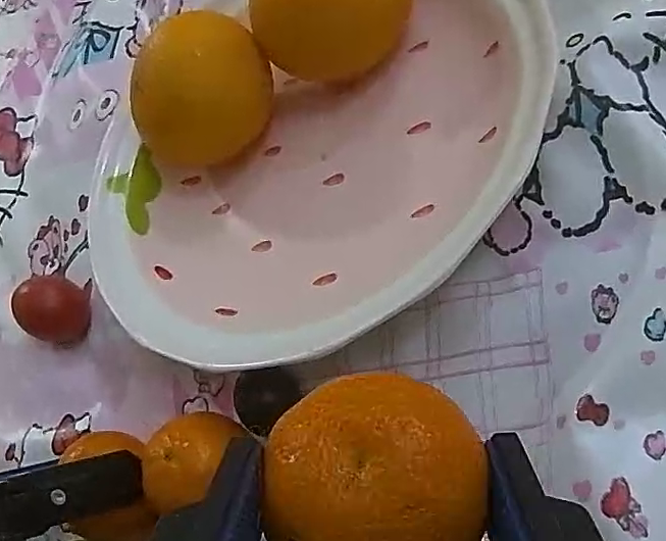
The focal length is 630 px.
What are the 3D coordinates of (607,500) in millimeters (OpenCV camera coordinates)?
(68, 57, 138)

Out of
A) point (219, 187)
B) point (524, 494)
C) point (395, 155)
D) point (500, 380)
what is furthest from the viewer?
point (219, 187)

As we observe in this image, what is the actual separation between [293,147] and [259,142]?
0.062 feet

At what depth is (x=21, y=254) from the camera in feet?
0.99

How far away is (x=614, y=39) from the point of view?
0.590 ft

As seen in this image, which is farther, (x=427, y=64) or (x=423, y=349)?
(x=427, y=64)

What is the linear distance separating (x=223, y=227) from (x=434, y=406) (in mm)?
164

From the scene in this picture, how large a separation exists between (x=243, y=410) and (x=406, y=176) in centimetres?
9.8

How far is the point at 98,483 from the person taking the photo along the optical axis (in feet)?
0.60

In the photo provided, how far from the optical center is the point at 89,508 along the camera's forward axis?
180 mm

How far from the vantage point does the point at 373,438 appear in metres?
0.10

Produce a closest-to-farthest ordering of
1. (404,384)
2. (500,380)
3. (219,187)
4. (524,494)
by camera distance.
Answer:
(524,494) < (404,384) < (500,380) < (219,187)

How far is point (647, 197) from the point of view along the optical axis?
164 millimetres

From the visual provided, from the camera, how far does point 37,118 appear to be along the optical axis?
0.33 m

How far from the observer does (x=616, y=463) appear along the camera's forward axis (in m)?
0.14

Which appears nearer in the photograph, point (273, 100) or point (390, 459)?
point (390, 459)

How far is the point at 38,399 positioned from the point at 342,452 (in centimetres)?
21.9

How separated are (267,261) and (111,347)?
3.27 inches

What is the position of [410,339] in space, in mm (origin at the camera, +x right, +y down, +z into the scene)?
(24, 21, 192)

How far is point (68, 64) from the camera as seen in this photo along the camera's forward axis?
1.079 ft

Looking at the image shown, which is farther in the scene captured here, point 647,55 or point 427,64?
point 427,64

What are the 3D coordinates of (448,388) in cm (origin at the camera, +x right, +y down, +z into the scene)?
(3.3, 3.4, 17.9)

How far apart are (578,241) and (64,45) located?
1.048 ft
